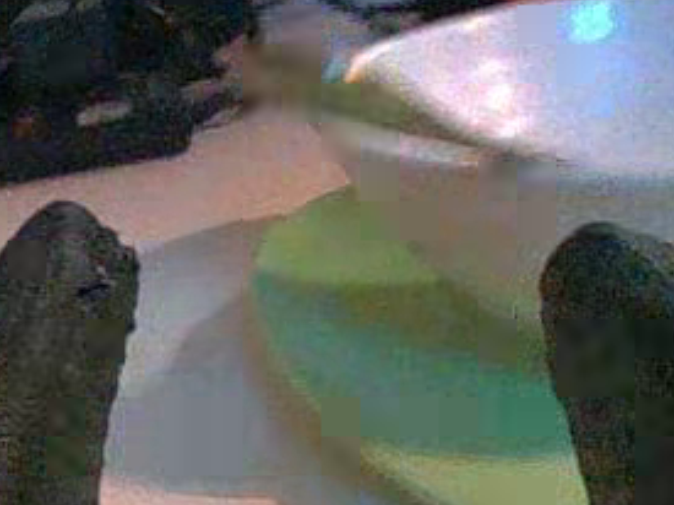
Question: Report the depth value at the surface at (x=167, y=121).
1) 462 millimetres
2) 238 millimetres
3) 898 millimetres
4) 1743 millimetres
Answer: 1)

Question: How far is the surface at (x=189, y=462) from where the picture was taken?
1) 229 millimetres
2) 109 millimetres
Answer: 1)

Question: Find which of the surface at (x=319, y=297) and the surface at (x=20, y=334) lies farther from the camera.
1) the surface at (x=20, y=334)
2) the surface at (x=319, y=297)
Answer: 2)

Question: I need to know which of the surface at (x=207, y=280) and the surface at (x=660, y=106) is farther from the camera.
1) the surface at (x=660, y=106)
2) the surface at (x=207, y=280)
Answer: 2)

